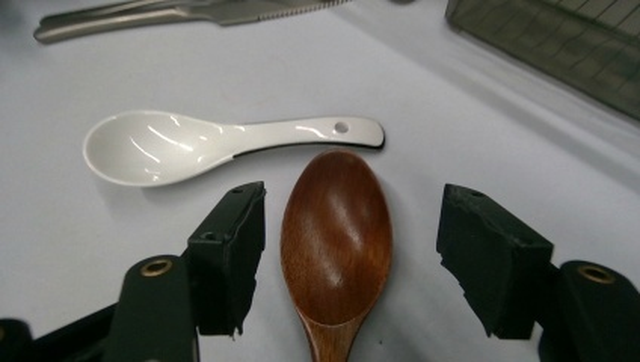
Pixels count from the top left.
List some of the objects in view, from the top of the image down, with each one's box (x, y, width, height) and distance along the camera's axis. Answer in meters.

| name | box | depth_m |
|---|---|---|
| gray wire basket | [447, 0, 193, 121] | 0.133 |
| white ceramic spoon | [83, 110, 302, 77] | 0.151 |
| brown wooden spoon | [281, 149, 111, 213] | 0.122 |

